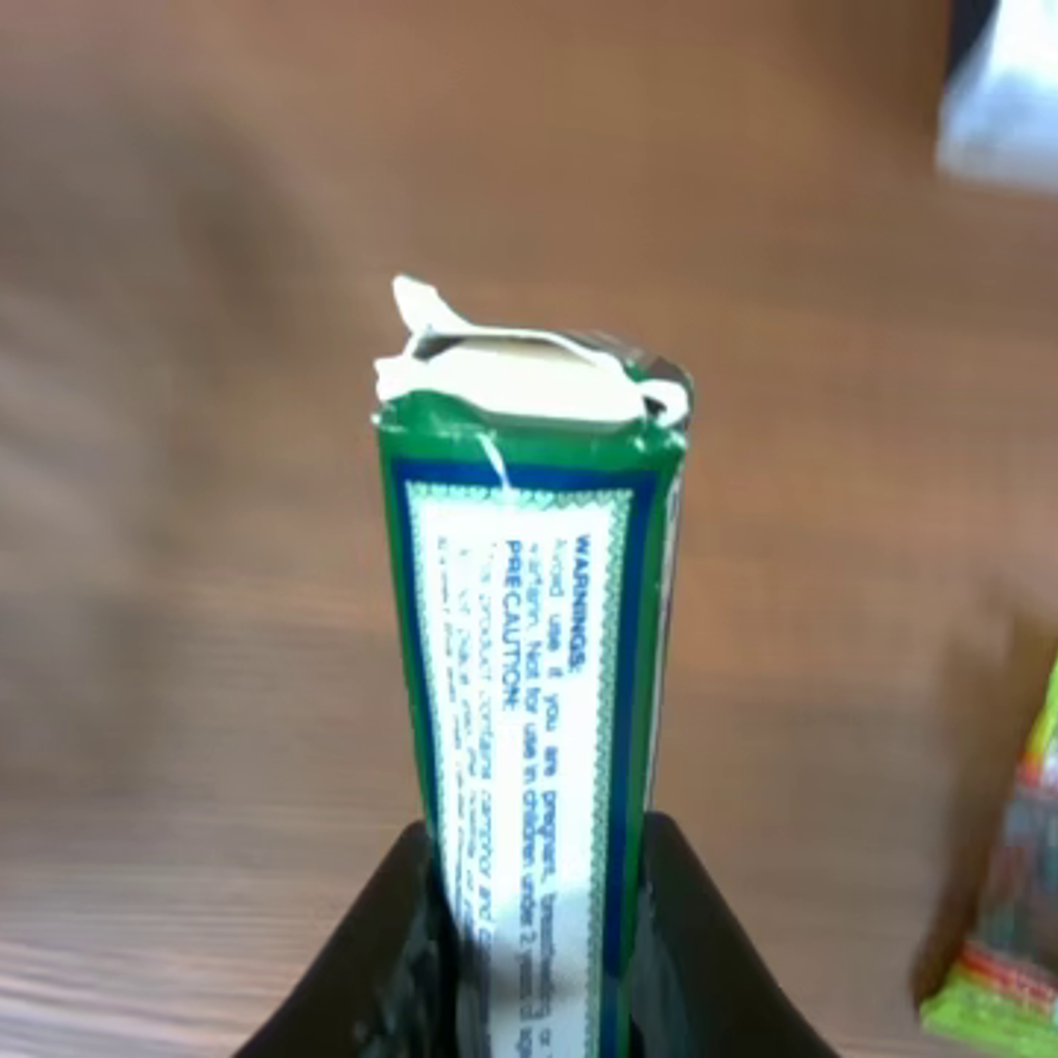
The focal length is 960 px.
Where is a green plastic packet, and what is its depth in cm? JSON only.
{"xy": [533, 427], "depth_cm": 6.3}
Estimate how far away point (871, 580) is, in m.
0.369
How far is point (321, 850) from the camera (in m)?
0.343
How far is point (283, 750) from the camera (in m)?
0.345
